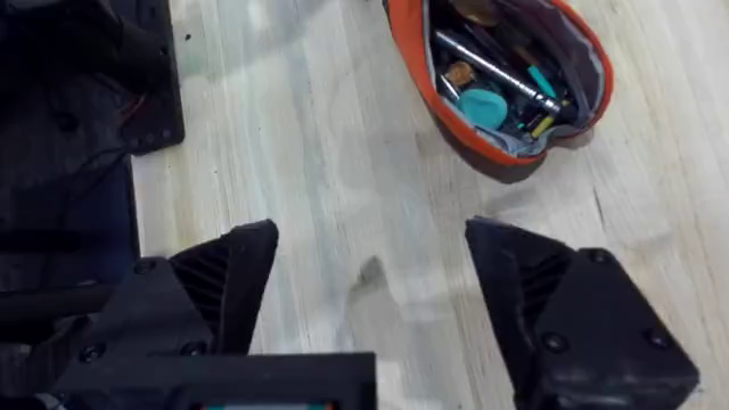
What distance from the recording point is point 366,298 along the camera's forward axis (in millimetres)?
383

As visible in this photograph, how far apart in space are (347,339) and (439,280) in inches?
3.94

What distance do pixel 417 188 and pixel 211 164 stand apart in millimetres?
220

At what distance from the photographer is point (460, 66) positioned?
0.348 m

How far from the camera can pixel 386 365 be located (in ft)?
1.215

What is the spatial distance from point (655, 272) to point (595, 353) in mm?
287

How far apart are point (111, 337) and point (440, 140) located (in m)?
0.315

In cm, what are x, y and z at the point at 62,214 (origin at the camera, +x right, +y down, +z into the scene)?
(-114.9, 5.9, 155.4)

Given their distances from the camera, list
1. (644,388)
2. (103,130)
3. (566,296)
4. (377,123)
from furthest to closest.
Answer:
(103,130) > (377,123) > (566,296) > (644,388)

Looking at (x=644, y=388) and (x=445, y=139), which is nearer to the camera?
(x=644, y=388)

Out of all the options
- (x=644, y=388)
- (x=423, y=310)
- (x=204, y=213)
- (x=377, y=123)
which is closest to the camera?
(x=644, y=388)

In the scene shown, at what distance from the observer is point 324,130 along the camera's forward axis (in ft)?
1.357

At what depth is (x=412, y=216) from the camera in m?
0.382

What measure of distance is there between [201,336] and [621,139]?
1.174 feet

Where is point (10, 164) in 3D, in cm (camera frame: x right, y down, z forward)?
(-142.4, -13.6, 165.1)

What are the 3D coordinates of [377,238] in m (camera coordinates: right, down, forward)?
(0.007, 0.037, 0.387)

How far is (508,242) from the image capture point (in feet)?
0.496

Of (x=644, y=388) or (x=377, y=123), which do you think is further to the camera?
(x=377, y=123)

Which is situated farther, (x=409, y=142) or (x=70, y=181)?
(x=70, y=181)

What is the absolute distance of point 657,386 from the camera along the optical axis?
9.4cm

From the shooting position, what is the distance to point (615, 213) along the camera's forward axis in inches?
13.45

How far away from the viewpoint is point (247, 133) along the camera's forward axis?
43.4 cm

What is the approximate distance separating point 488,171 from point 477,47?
10.6 cm
